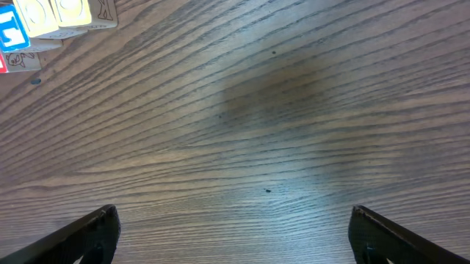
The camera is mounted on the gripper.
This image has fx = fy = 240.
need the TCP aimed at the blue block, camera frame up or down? up
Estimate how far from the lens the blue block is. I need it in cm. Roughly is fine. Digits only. 18
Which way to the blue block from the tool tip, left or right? left
